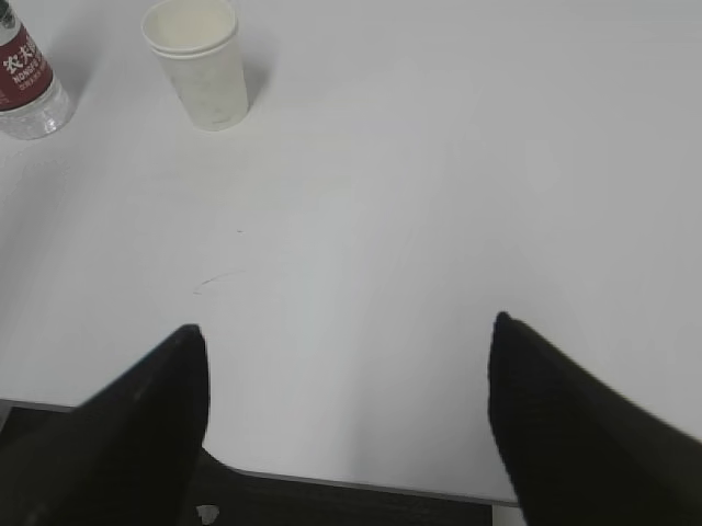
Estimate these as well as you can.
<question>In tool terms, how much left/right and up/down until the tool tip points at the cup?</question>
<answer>The move is 4.9 inches left and 1.8 inches up.</answer>
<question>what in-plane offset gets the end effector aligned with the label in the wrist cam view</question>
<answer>9.9 inches left and 0.8 inches up, then it's aligned.</answer>
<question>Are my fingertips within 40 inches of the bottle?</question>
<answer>yes</answer>
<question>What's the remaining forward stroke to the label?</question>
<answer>14.1 inches ahead.</answer>
